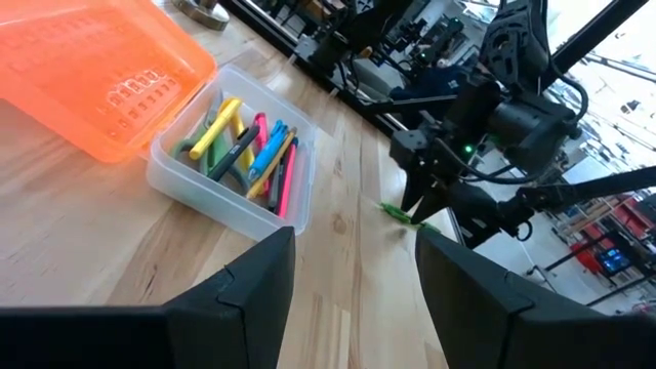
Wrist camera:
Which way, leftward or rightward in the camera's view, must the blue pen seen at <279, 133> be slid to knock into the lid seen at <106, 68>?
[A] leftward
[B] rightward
[A]

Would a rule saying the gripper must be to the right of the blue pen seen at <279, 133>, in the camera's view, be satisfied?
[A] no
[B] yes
[B]

